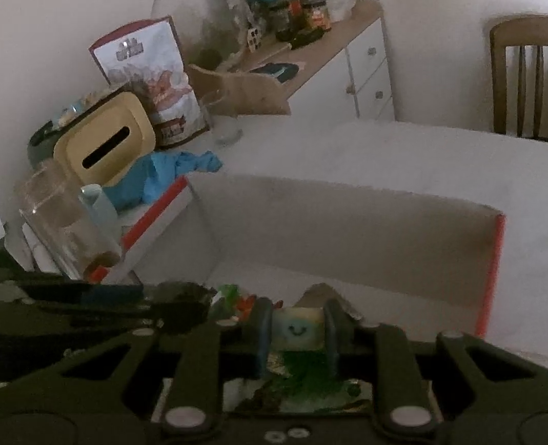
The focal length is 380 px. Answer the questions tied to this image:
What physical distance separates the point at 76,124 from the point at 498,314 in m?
0.563

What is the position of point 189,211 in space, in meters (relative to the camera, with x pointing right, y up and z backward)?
(-0.080, 0.010, -0.356)

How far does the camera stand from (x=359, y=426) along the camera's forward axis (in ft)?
0.182

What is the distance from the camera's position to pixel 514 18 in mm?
762

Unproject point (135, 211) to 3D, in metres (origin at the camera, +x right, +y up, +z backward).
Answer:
(-0.200, 0.015, -0.525)

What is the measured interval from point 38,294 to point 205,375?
0.541 feet

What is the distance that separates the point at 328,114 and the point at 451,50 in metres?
0.499

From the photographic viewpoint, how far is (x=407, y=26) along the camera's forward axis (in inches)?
37.56

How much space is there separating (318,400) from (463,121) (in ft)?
3.609

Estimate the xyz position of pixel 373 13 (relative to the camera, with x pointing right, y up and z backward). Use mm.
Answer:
(273, 588, -932)

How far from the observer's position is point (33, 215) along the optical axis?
0.972ft

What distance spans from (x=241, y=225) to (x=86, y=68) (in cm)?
54.5

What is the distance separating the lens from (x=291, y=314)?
0.411 feet

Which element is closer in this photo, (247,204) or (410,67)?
(247,204)

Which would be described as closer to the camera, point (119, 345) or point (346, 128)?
point (119, 345)

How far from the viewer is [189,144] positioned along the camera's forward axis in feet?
2.115

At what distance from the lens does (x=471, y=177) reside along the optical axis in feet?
1.272

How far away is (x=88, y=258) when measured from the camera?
0.342 meters

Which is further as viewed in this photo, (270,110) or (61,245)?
(270,110)

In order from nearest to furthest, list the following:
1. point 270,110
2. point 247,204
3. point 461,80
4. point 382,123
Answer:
point 247,204 → point 382,123 → point 270,110 → point 461,80

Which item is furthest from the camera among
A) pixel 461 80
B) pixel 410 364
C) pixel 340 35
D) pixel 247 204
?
pixel 461 80

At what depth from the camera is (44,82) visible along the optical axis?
1.905 feet

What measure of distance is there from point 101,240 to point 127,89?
305mm
